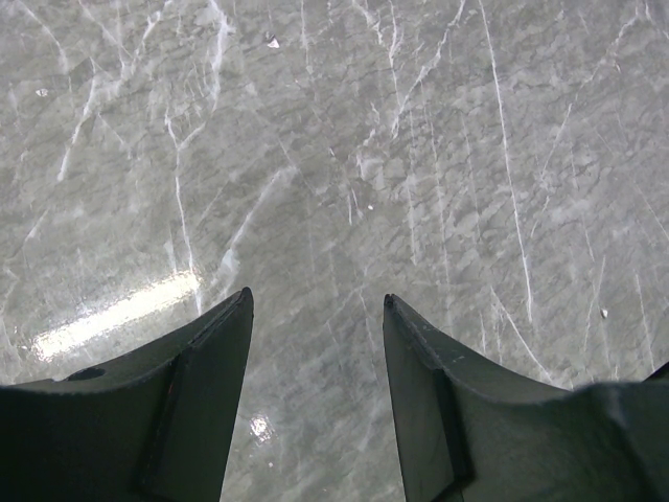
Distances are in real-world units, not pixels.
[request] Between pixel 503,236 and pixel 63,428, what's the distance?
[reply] ~36.7 centimeters
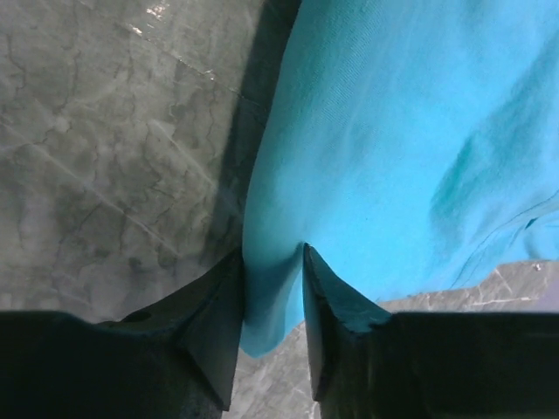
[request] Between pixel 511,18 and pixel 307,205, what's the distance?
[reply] ~12.1 centimeters
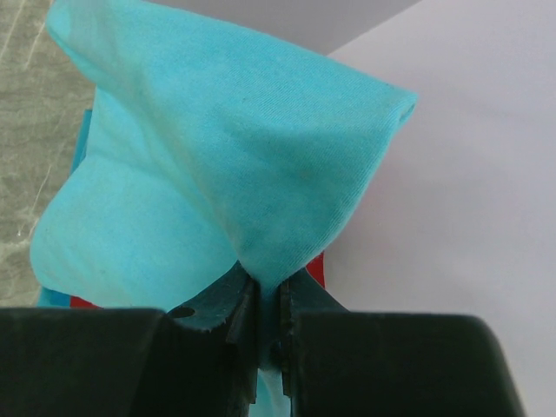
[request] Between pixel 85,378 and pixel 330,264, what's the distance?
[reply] ~42.3 centimeters
